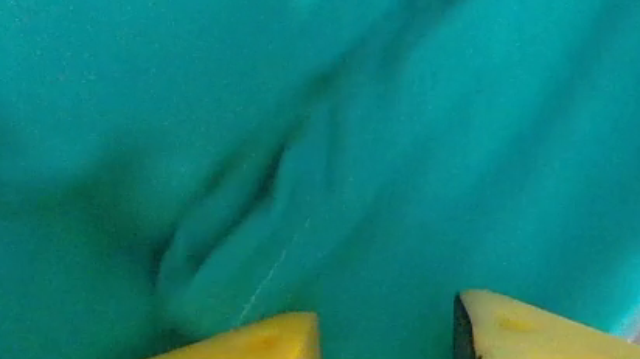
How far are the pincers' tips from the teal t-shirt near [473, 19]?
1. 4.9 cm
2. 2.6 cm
1
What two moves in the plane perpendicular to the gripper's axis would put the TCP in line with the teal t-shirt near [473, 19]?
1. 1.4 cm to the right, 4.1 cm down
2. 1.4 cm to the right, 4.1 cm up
2
